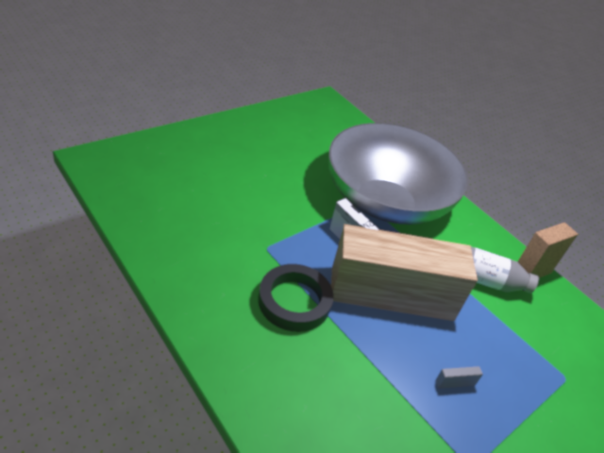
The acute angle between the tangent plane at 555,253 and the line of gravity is 0°.
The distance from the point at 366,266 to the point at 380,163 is 35.4 centimetres.
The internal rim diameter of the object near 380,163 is 24.2 centimetres.
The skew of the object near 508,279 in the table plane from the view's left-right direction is 18°.
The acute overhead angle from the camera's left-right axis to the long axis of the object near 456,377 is 10°.
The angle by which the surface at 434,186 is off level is 39°.
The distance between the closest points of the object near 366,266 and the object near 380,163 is 7.0 centimetres.
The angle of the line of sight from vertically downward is 47°.
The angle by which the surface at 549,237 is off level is 1°.
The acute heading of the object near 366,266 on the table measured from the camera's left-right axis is 5°.
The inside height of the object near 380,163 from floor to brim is 8.1 centimetres.
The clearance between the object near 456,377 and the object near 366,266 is 9.7 centimetres.
